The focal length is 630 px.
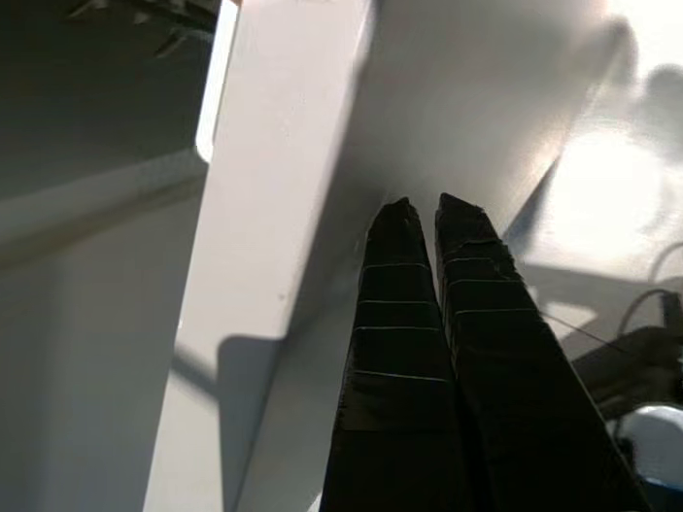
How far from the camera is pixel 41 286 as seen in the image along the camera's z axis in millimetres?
284

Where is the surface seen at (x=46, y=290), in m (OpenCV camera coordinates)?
(-0.130, 0.015, 0.288)

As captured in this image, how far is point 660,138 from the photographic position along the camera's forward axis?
2.281 feet

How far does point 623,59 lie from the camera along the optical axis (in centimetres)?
68.4

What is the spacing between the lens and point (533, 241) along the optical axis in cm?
81.3

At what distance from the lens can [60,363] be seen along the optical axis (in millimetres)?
309

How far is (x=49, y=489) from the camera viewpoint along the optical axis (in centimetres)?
34.9

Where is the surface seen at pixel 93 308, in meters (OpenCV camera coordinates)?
(-0.121, 0.026, 0.318)

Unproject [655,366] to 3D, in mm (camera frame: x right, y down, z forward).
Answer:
(349, 123, 680)

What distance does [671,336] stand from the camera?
757mm

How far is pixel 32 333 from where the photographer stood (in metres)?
0.29

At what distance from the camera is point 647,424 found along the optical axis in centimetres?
61.0
